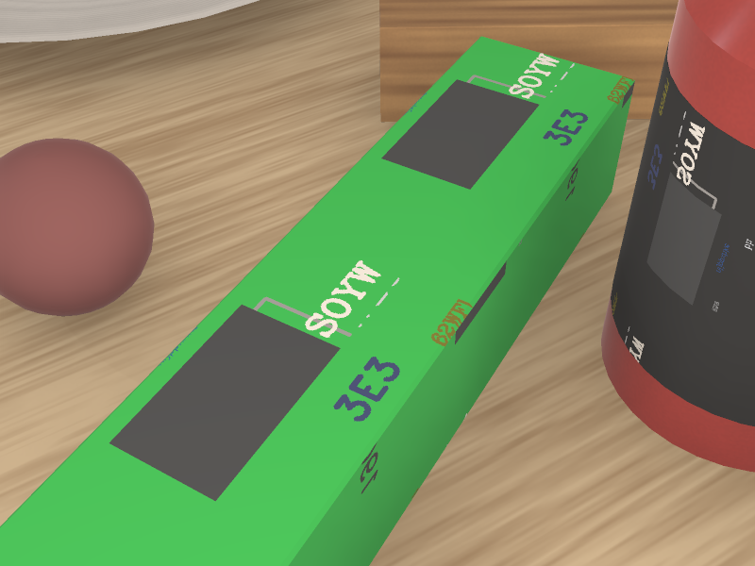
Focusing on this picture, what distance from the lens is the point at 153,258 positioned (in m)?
0.252

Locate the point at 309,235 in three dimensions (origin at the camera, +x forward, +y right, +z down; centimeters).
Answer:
(20.1, -1.5, -1.0)

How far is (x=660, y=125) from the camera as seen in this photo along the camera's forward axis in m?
0.178

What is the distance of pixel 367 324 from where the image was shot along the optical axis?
18.2cm

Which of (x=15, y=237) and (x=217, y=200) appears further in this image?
(x=217, y=200)

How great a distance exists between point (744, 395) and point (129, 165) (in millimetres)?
183

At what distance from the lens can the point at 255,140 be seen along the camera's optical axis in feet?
0.951

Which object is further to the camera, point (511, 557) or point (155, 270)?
point (155, 270)

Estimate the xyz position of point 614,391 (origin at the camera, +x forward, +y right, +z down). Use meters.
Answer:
(0.219, 0.055, 0.025)

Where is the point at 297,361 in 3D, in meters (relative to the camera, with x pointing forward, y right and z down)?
(0.176, -0.015, 0.015)

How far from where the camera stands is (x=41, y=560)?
0.147 meters

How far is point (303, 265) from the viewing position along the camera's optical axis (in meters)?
0.194

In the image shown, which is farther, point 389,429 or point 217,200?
point 217,200

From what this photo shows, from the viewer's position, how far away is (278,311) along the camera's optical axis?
0.185m

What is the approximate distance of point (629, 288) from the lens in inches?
7.93

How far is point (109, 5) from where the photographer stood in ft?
1.085

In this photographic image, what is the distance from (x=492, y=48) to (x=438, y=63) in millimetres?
30

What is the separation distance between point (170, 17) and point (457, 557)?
0.669 feet

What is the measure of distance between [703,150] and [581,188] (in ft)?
0.229

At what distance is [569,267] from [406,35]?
84 mm

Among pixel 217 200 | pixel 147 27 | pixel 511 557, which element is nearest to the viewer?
pixel 511 557

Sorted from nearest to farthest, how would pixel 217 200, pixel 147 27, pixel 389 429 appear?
pixel 389 429 < pixel 217 200 < pixel 147 27
